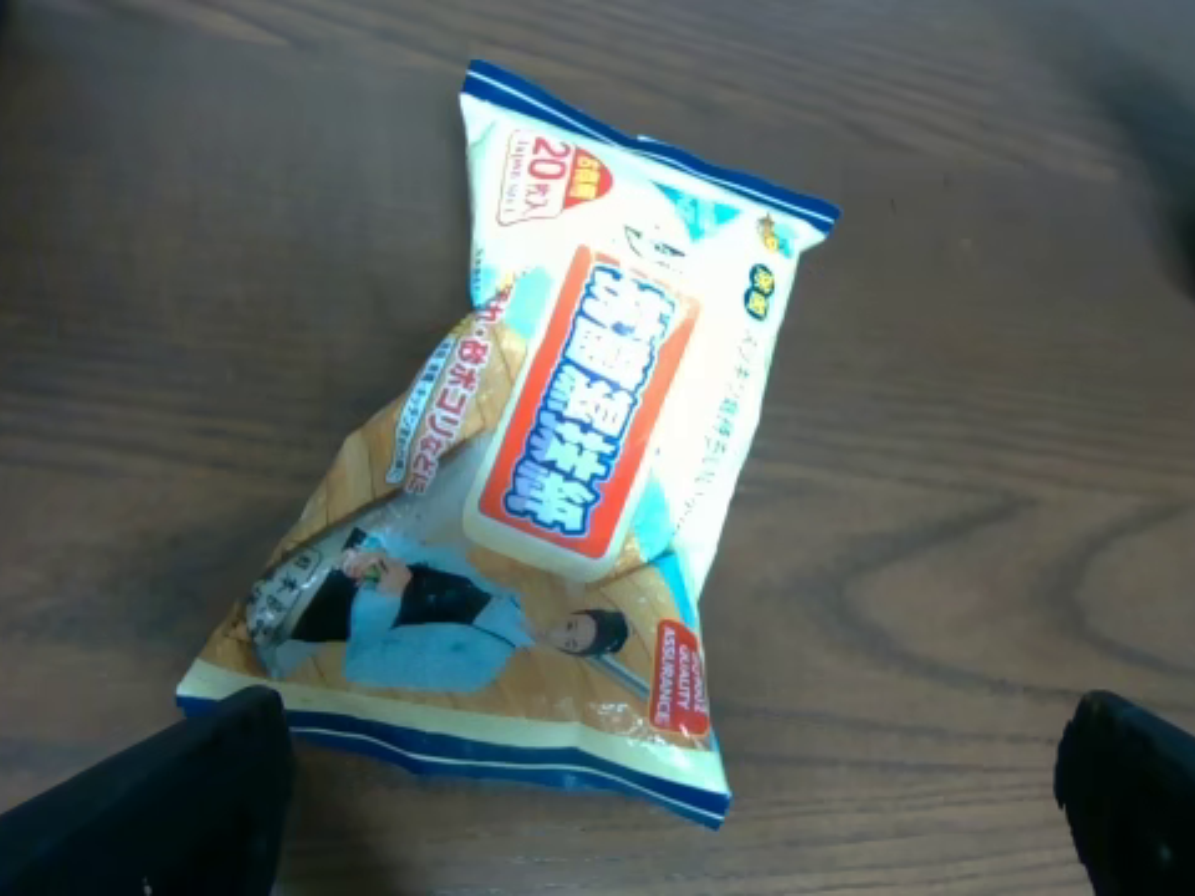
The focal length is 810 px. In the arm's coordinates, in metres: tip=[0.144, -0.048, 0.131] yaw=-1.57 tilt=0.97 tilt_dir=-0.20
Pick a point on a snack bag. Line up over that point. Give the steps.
Snack bag: at (461, 623)
Where the gripper would land: (513, 807)
Offset right in the image ≈ -0.021 m
Offset up in the image ≈ 0.041 m
Image right, in the arm's axes = (cos(yaw), sin(yaw)) = (cos(-1.57), sin(-1.57)) = (0.001, -1.000)
Image up, in the arm's axes = (-sin(yaw), cos(yaw)) = (1.000, 0.001)
Move = offset right × image right + offset up × image up = -0.021 × (0.001, -1.000) + 0.041 × (1.000, 0.001) = (0.041, 0.021) m
Goal = tip + move = (0.144, -0.048) + (0.041, 0.021) = (0.185, -0.027) m
Length of the move = √(0.041² + 0.021²) = 0.046 m
Already lined up (within 0.02 m)? 0.046 ≥ 0.02, so no
